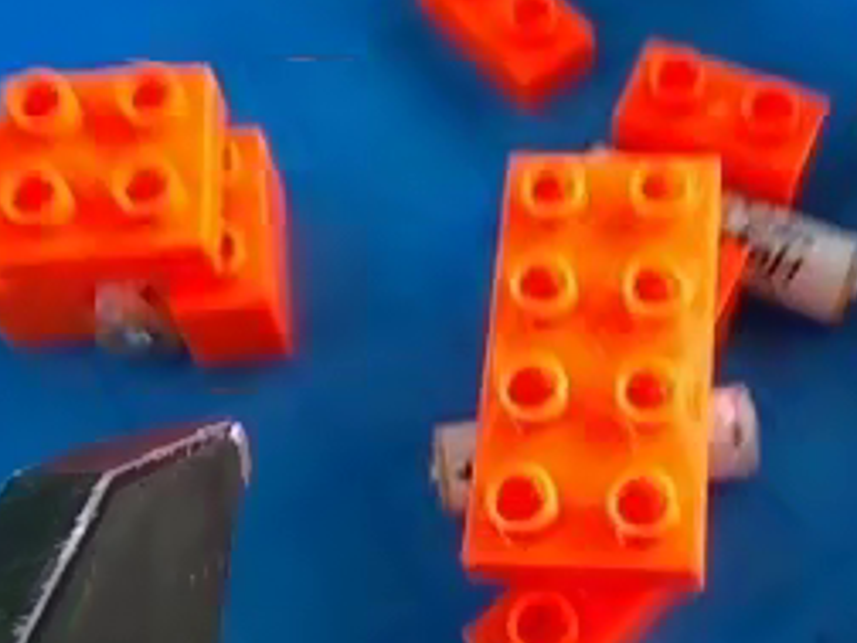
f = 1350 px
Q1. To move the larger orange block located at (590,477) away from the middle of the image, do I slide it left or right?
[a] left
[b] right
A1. b

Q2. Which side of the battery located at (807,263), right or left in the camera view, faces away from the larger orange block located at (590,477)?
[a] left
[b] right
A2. b

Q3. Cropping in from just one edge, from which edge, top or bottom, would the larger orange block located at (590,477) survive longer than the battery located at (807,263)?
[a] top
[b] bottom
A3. a

